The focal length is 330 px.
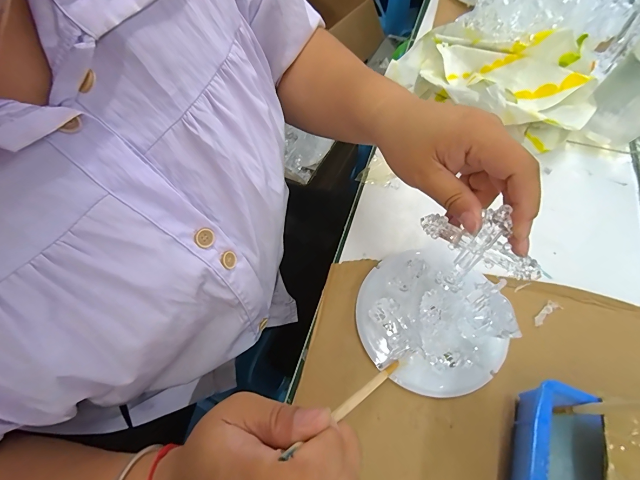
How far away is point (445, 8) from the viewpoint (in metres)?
0.59

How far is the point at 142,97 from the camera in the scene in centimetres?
19.0

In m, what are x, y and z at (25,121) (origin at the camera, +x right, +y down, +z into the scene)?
(-0.132, -0.053, 0.147)

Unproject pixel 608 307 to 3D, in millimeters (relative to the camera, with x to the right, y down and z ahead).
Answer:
(265, 62, 301)

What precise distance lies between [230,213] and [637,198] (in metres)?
0.43

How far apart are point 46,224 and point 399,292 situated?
10.00 inches

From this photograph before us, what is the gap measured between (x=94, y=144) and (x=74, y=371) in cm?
12.3

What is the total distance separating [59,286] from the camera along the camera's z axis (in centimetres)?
16.6

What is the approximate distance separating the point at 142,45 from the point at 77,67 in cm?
3.9

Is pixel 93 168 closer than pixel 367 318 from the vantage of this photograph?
Yes

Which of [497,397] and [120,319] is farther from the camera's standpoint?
[497,397]

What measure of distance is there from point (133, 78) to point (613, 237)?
0.44 m

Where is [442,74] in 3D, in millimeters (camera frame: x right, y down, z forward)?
(157, -212, 421)

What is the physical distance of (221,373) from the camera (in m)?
0.40

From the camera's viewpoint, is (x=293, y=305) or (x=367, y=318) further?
(x=293, y=305)

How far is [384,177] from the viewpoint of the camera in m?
0.39

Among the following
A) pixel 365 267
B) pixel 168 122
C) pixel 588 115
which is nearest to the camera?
pixel 168 122

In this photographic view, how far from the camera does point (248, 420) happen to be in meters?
0.17

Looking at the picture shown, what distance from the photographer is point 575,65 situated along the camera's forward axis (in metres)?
0.38

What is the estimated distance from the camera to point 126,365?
0.20 m

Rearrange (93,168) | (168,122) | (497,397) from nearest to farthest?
(93,168)
(168,122)
(497,397)

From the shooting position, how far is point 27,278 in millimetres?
157

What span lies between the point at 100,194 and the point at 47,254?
3.9 cm
